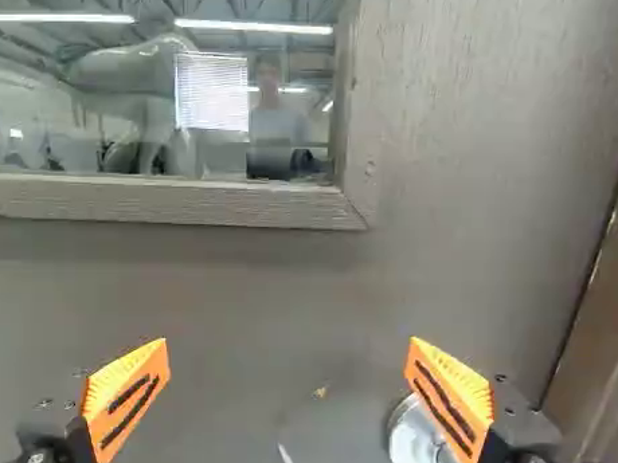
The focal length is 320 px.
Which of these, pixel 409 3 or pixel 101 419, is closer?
pixel 101 419

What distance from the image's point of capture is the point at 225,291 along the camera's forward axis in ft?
0.620

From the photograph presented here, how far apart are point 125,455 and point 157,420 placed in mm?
42

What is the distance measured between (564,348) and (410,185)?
148 millimetres

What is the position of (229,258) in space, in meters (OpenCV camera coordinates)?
(-0.047, 0.016, 0.186)

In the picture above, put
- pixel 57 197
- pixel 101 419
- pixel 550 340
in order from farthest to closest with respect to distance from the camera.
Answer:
pixel 550 340 → pixel 57 197 → pixel 101 419

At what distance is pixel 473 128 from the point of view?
0.621ft

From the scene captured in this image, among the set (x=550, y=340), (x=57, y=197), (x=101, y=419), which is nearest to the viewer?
(x=101, y=419)

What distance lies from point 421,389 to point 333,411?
2.93 inches

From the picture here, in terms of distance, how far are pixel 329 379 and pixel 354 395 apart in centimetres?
2.2

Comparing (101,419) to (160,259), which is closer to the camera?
(101,419)

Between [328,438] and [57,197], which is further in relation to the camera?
[328,438]

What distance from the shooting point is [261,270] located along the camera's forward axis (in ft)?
0.620

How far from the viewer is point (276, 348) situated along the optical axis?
0.652ft

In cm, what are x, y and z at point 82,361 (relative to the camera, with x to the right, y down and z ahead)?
(-14.8, 8.5, 18.8)

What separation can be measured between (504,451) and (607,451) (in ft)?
0.439

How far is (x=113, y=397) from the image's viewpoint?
0.385 ft

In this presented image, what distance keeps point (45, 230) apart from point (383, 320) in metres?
0.208

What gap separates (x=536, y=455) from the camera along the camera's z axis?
0.346 feet

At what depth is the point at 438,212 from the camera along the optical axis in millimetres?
194

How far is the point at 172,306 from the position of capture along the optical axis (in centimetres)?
18.8

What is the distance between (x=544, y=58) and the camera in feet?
0.616

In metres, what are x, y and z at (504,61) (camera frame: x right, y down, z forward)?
(0.100, -0.087, 0.185)
